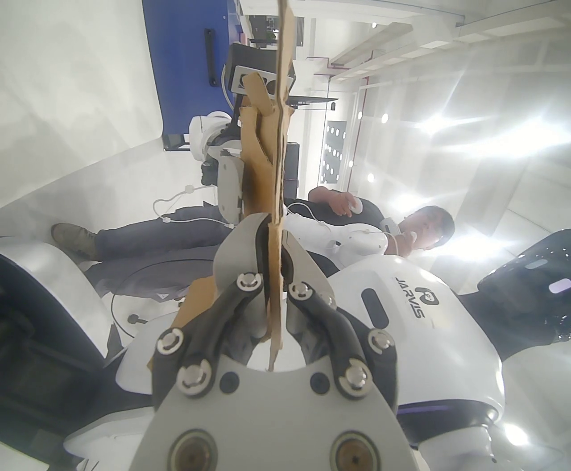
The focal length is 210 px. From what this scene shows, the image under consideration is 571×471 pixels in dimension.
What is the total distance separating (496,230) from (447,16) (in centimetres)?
414.7

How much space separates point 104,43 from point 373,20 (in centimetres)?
614.7

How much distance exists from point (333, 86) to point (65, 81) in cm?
820.3

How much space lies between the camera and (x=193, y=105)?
0.623 metres

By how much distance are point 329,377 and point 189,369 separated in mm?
41

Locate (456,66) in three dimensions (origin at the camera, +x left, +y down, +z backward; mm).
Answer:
(-3357, -3167, -3639)

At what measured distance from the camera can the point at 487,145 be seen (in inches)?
125.01

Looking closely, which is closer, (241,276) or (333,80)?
(241,276)

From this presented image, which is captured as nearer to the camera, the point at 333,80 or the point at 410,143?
the point at 410,143

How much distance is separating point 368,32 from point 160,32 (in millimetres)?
7283

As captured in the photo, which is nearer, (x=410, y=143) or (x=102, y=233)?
(x=102, y=233)

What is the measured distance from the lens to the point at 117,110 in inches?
15.84

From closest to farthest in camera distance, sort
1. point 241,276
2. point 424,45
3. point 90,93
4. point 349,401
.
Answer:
point 349,401
point 241,276
point 90,93
point 424,45

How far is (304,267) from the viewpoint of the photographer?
103 millimetres

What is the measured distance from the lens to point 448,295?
1.113 ft

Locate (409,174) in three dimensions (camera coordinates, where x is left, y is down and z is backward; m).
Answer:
(-2.993, -1.398, -4.752)

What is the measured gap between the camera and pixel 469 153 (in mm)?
3478

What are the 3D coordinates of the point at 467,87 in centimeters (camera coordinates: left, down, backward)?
(-334.6, -261.7, -344.4)

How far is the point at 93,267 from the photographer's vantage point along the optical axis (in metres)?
0.859

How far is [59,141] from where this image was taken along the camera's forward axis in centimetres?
28.4

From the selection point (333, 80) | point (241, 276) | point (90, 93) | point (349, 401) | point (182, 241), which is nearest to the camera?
point (349, 401)

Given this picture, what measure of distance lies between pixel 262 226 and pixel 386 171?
6256 mm

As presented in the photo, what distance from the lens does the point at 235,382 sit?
0.062 metres
